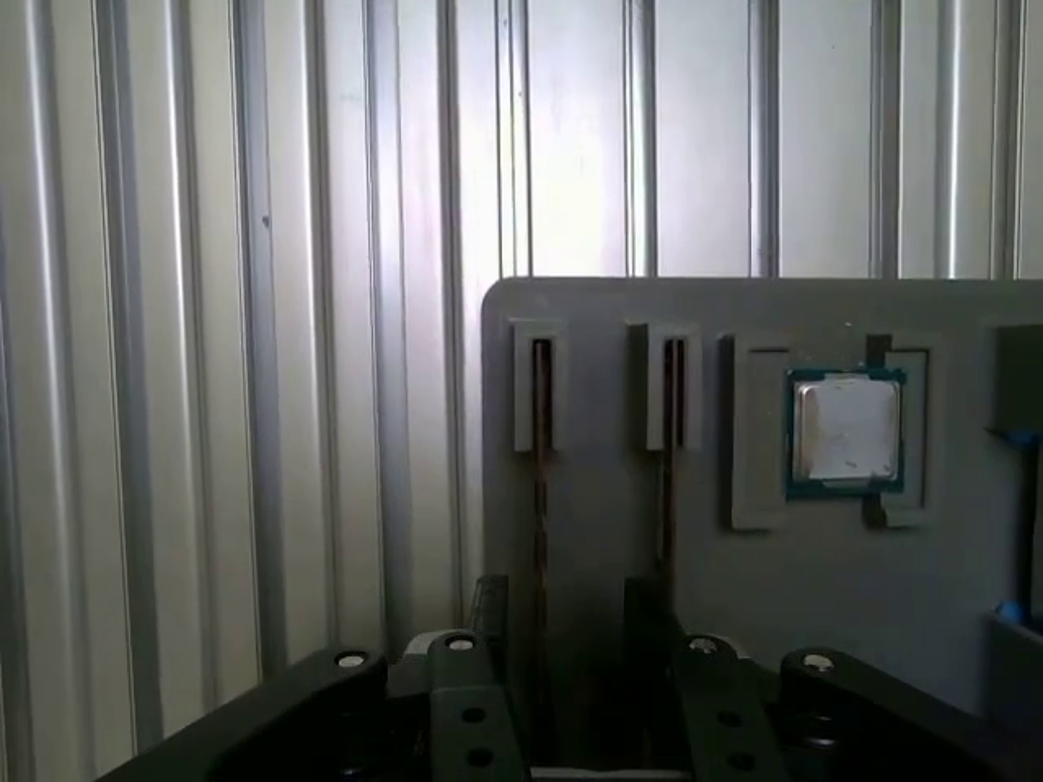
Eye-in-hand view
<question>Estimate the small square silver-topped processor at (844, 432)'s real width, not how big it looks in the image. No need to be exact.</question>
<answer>around 3 centimeters</answer>
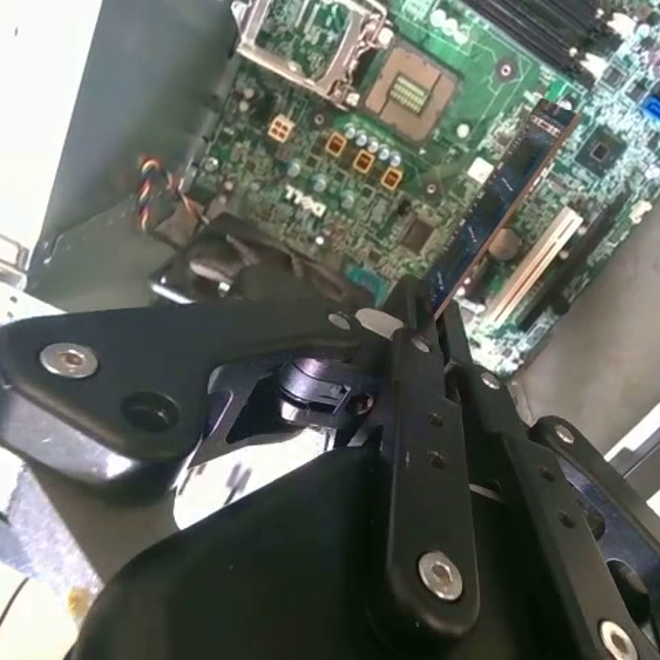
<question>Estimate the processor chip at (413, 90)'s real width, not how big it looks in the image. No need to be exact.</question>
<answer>around 4 centimeters</answer>
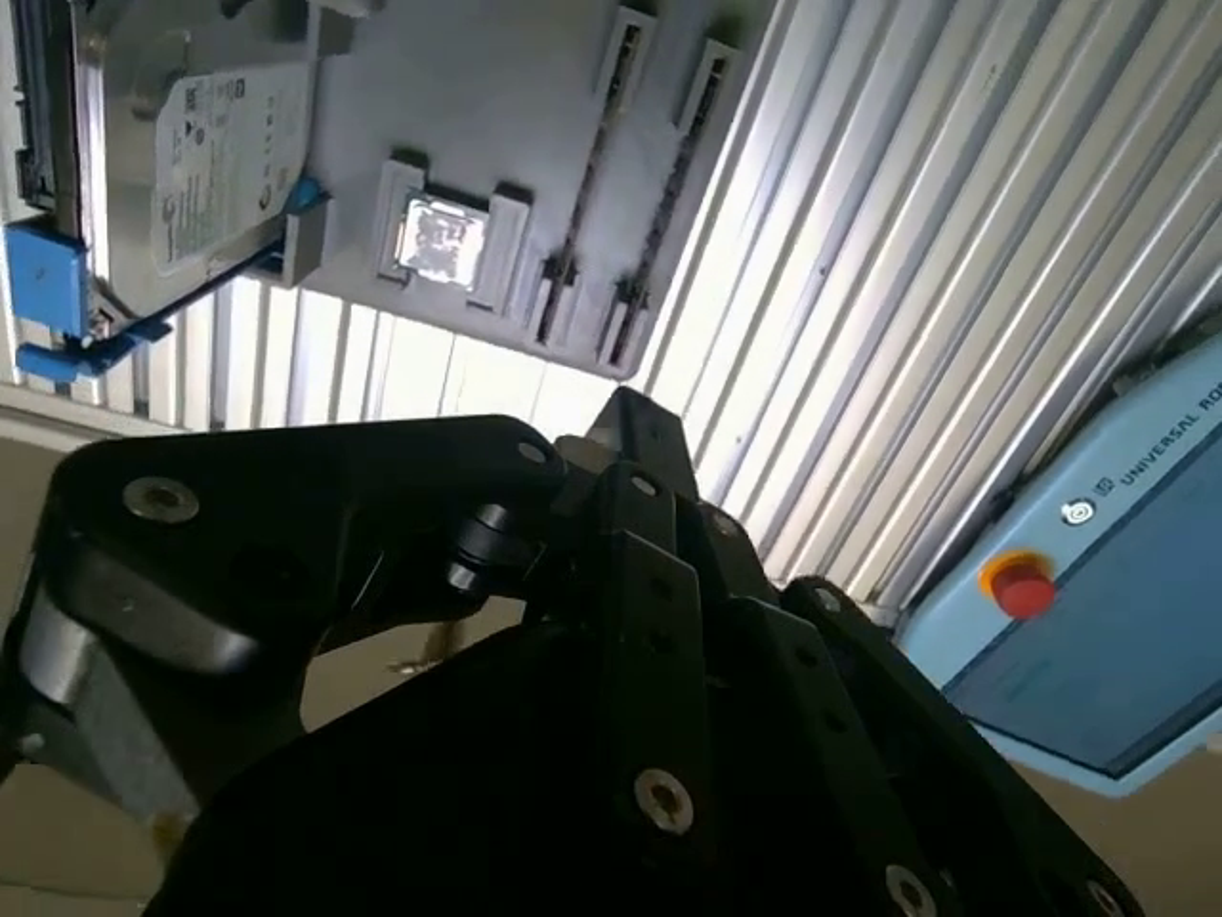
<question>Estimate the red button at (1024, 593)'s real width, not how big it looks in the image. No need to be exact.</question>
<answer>around 3 centimeters</answer>
